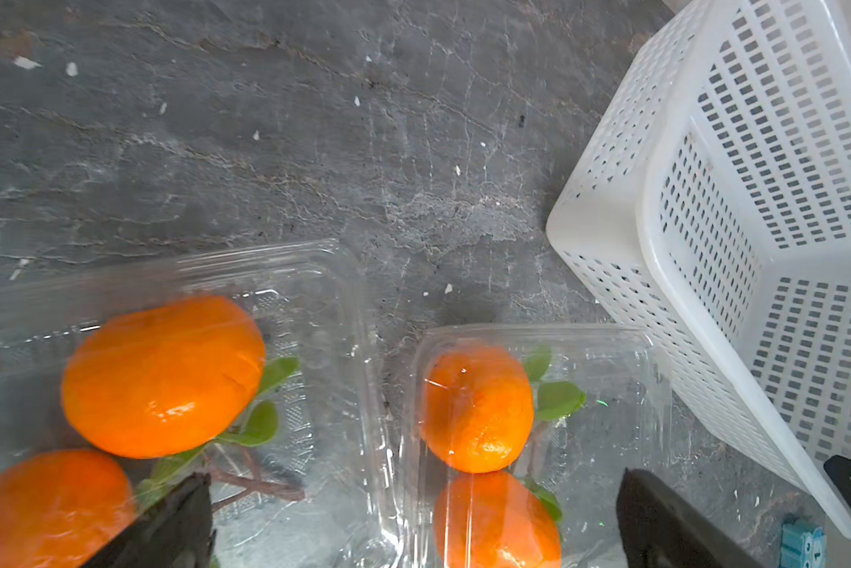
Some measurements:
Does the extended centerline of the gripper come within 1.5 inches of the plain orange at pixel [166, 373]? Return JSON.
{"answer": false}

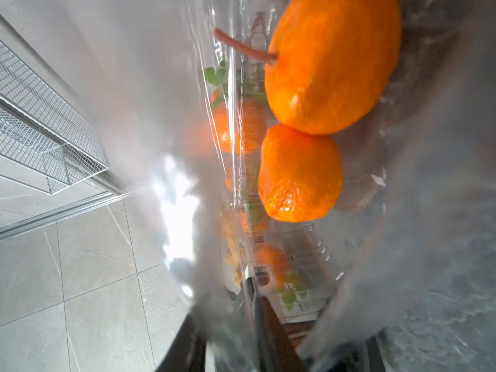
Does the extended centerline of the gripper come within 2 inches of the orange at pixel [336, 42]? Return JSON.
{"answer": false}

